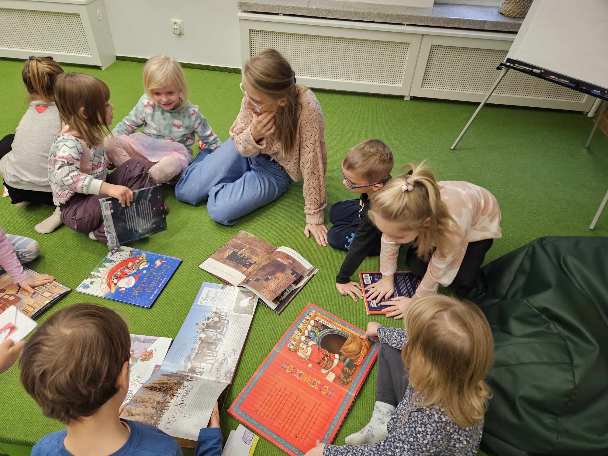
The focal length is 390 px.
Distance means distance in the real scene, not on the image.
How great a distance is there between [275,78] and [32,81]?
3.59 feet

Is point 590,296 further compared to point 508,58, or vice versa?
point 508,58

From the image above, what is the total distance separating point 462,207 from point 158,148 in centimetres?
161

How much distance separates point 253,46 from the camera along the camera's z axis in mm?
3125

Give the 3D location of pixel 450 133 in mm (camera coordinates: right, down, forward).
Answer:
(1099, -703, 2885)

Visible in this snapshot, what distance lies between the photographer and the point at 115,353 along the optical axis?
85 cm

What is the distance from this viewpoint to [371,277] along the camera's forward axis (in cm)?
176

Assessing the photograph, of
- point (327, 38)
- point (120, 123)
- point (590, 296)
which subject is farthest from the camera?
point (327, 38)

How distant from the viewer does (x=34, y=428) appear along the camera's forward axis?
47.9 inches

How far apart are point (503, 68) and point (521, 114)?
88cm

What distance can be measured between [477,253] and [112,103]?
9.11 ft

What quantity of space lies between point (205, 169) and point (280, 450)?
4.62 feet

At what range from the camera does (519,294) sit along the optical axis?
144 centimetres

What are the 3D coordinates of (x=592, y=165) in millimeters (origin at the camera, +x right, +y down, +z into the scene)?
(1978, -430, 2645)

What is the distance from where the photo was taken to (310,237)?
1.98 metres

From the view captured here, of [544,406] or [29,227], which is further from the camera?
[29,227]

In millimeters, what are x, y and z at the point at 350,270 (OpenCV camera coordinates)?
(197, 181, 1649)

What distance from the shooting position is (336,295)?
1.69 m

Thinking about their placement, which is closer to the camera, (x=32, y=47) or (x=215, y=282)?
(x=215, y=282)

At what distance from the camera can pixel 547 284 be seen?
1315 millimetres

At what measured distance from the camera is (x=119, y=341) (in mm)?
868

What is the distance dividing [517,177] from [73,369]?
8.54 feet

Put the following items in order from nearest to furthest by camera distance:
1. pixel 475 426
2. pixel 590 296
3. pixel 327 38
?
pixel 475 426, pixel 590 296, pixel 327 38
